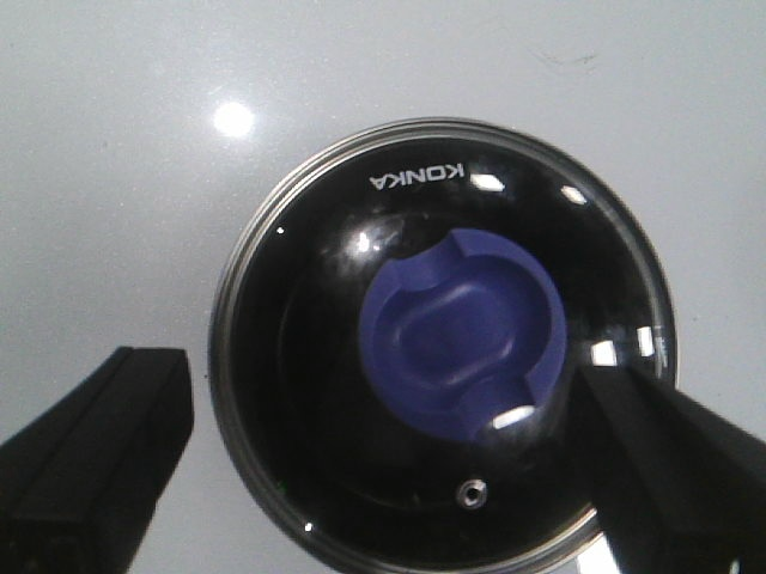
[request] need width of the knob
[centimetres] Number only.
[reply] 6.1
